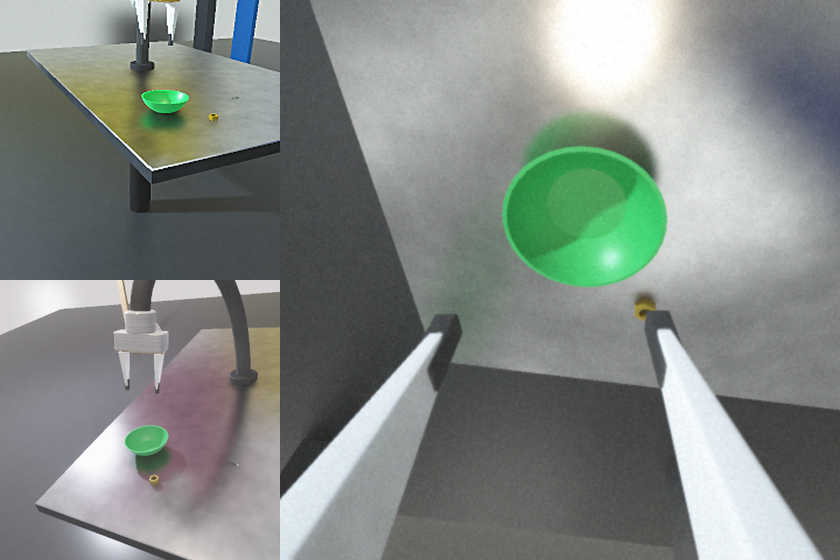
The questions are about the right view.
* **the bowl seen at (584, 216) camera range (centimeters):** 26.4
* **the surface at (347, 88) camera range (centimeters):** 22.8
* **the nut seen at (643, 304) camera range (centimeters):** 31.6
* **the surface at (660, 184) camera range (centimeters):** 24.3
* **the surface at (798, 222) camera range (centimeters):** 24.7
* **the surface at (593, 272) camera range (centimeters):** 27.6
